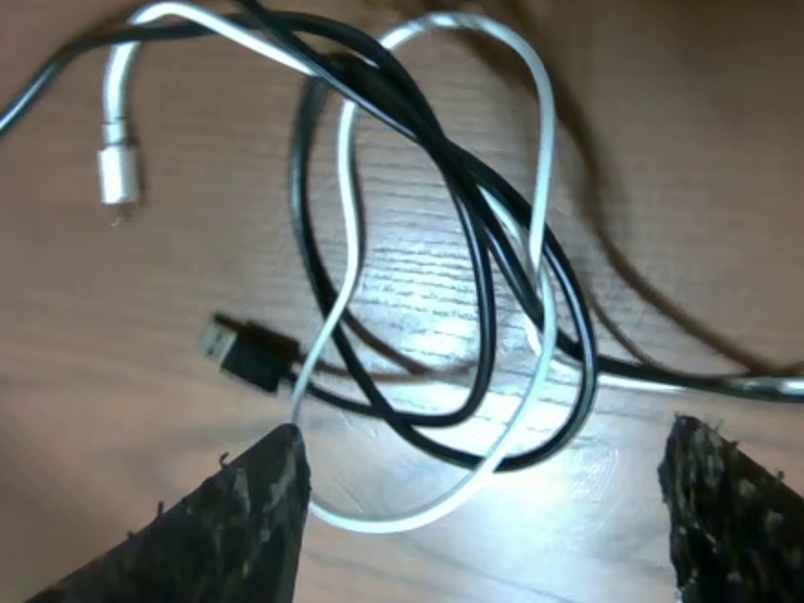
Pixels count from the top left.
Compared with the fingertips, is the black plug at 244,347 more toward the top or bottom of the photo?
Top
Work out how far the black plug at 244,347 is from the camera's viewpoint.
Approx. 20.5 centimeters
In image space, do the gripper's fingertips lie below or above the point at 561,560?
Above
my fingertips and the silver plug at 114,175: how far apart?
Approx. 16.7 centimeters
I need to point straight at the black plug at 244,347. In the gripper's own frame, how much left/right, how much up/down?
8.1 centimeters left / 3.8 centimeters down
